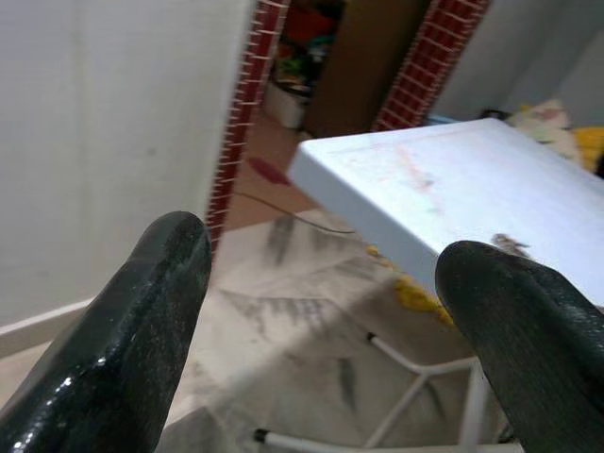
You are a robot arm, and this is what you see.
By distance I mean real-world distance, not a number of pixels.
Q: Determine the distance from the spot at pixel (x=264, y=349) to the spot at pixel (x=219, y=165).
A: 50.1 centimetres
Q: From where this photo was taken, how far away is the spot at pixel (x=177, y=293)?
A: 7.5 centimetres
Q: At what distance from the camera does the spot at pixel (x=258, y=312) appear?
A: 112.0 centimetres
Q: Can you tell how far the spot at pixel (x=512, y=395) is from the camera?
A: 7.4 centimetres
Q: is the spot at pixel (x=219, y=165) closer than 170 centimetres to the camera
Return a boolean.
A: true
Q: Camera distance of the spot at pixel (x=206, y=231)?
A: 9.9 centimetres
